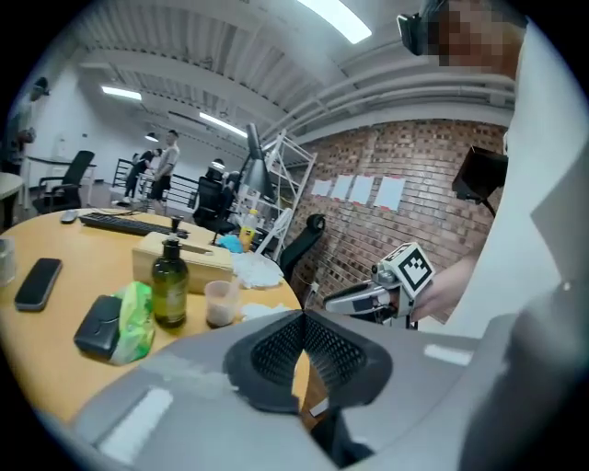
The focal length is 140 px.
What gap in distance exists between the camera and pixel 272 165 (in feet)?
5.67

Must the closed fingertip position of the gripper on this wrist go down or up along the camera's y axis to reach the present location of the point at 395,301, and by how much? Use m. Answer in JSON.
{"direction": "down", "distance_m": 0.049}

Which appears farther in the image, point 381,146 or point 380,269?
point 381,146

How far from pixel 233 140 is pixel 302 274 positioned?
4.73 m

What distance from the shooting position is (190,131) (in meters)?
3.06

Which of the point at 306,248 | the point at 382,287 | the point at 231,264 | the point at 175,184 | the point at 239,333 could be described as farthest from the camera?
the point at 175,184

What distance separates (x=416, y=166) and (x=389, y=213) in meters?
0.48

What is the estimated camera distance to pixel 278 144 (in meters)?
1.59

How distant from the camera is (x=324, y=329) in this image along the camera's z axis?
0.262 feet

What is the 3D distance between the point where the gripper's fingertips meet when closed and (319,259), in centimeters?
142.1

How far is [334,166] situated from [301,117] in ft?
4.04

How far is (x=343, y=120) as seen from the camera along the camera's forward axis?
1.64m

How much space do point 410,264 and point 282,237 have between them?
1.97m

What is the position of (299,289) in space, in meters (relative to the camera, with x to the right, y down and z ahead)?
(0.007, 0.612, 1.639)

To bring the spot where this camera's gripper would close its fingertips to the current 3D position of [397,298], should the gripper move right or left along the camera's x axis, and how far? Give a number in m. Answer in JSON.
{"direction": "right", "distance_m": 0.152}

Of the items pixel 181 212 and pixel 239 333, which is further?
pixel 181 212

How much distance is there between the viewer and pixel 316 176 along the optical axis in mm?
1870

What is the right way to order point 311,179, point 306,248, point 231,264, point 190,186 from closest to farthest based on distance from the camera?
point 231,264 → point 306,248 → point 311,179 → point 190,186

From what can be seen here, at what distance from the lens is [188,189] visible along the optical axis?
369.3 cm

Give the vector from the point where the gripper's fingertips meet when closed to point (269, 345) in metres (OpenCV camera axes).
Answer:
(-0.025, 0.008, -0.042)

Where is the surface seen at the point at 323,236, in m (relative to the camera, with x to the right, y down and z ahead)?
(0.274, -0.027, 1.538)

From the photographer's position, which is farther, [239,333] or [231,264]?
[231,264]

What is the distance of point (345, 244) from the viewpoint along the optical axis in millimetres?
1300

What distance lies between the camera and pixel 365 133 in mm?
1319

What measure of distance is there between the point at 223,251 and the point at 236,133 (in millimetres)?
3997

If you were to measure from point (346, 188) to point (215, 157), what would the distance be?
4.77m

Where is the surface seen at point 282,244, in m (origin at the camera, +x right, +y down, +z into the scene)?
(-0.247, 0.077, 2.125)
